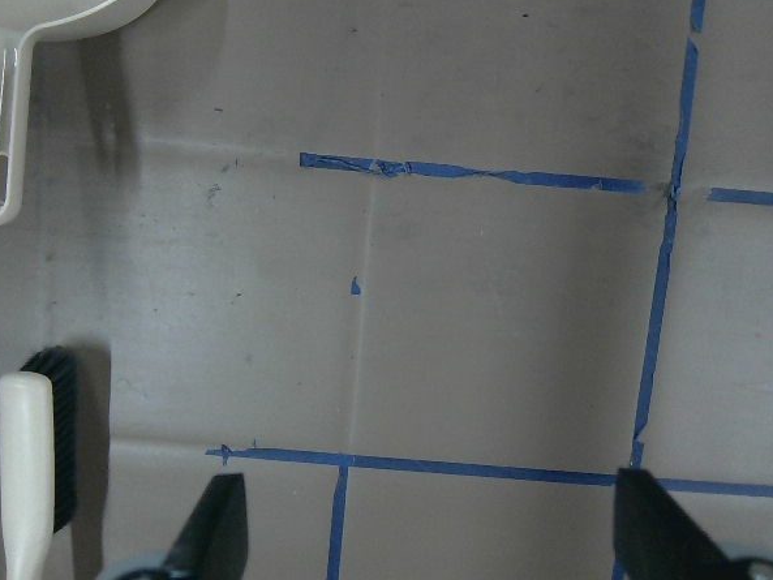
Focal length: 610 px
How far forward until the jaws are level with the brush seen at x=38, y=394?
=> About 26.8 centimeters.
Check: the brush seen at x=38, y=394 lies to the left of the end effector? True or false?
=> True.
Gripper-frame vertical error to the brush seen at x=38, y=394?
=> Down: 6.4 centimeters.
